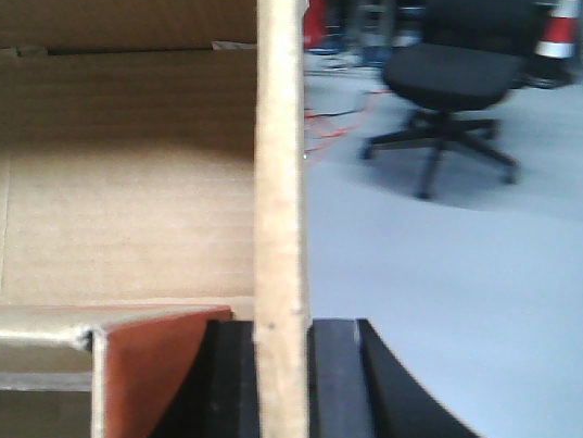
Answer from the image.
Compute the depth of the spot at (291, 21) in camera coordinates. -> 10.2 cm
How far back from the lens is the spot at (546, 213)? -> 118.0 cm
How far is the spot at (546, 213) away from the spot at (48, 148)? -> 112.8 cm
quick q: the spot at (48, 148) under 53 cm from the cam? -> yes
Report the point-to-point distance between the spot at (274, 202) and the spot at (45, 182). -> 22.9 cm
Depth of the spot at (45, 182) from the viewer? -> 28.2 cm
